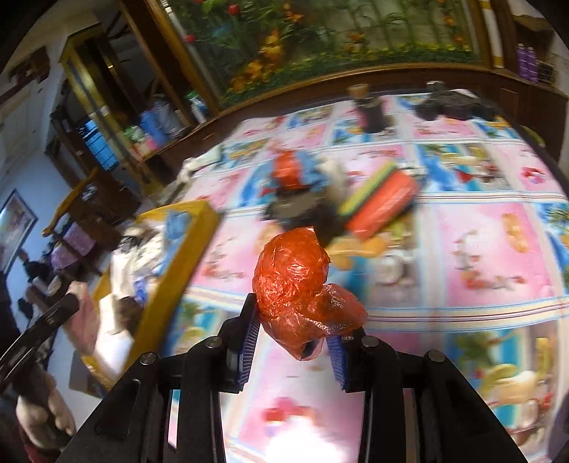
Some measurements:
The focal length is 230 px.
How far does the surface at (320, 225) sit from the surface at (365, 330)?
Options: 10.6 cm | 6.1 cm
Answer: 10.6 cm
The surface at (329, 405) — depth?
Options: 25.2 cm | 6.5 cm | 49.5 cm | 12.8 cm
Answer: 12.8 cm
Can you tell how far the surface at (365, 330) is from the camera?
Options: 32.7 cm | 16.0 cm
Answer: 16.0 cm
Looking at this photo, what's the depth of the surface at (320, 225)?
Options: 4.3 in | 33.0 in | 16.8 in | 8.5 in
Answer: 8.5 in
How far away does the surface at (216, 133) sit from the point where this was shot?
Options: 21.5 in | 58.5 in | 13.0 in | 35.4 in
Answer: 58.5 in
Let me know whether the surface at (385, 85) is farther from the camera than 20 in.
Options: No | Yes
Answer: Yes
